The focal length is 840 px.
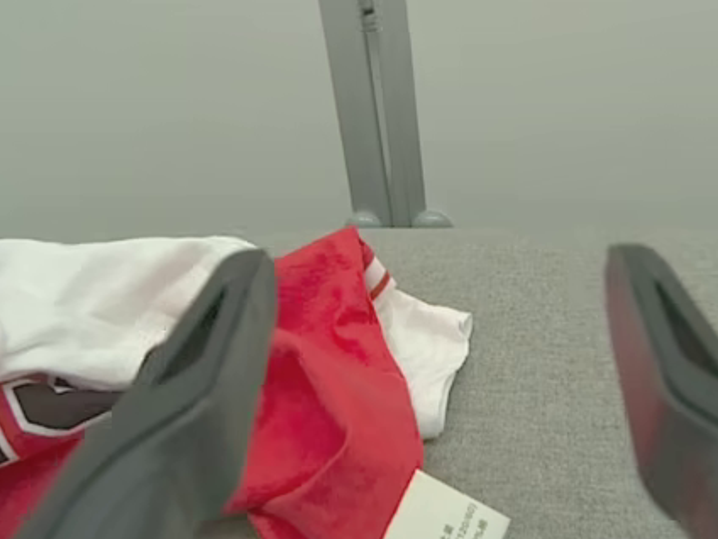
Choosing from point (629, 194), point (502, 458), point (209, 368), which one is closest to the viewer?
point (209, 368)

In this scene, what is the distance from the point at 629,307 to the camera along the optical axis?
0.323 feet

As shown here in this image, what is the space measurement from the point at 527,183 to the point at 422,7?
194mm

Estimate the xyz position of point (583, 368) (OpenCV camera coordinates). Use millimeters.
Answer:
(96, 42, 357)

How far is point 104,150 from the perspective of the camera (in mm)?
876

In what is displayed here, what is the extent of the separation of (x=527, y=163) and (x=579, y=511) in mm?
528

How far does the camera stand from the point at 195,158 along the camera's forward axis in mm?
856

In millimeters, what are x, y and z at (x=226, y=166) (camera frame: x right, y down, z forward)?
(-134, -105, 854)

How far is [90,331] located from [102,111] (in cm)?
60.1

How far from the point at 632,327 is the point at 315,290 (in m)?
0.280

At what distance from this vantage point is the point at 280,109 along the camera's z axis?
31.81 inches

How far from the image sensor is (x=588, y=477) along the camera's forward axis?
0.302m

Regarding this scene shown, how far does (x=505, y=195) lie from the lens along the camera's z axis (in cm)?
80.0

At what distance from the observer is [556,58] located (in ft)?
2.363

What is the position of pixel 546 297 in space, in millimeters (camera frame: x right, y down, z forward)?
(93, 14, 415)

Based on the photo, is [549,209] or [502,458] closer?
[502,458]

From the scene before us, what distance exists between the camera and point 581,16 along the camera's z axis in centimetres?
69.8

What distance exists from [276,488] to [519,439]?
9.6 cm

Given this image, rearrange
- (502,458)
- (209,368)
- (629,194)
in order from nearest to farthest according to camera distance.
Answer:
(209,368), (502,458), (629,194)

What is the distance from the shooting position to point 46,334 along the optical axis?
29.4 centimetres

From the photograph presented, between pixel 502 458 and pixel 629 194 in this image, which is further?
pixel 629 194

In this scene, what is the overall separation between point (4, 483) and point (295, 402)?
0.333 feet

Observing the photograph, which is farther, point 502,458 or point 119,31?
point 119,31
